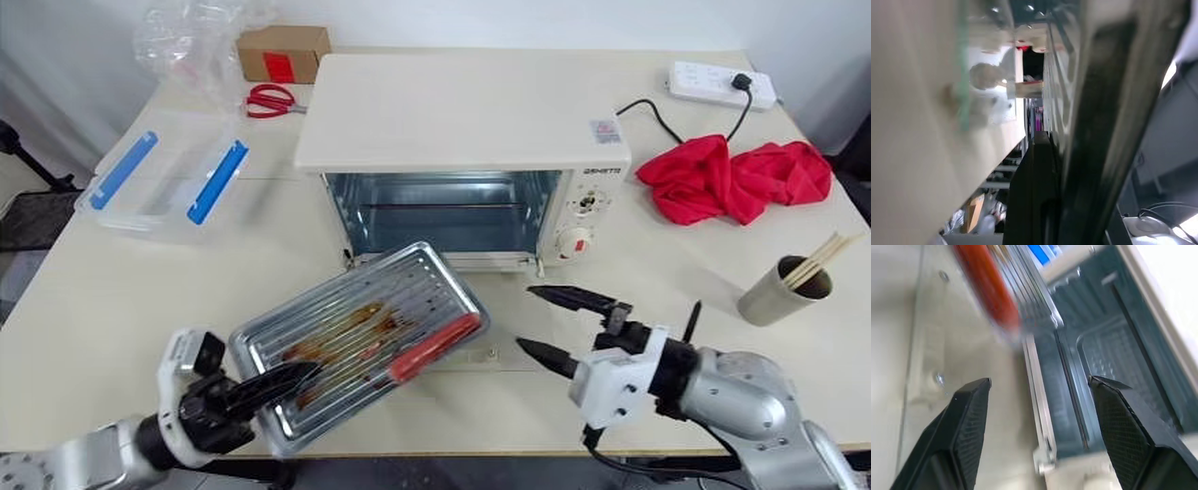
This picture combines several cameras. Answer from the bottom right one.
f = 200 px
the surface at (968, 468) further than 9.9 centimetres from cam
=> No.
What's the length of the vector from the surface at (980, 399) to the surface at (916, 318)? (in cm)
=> 16.2 centimetres.
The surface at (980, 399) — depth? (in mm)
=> 84 millimetres.
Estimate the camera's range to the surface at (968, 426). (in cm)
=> 6.8 centimetres.
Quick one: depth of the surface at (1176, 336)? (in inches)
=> 7.3 inches.
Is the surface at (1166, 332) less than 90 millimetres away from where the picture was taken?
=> No.
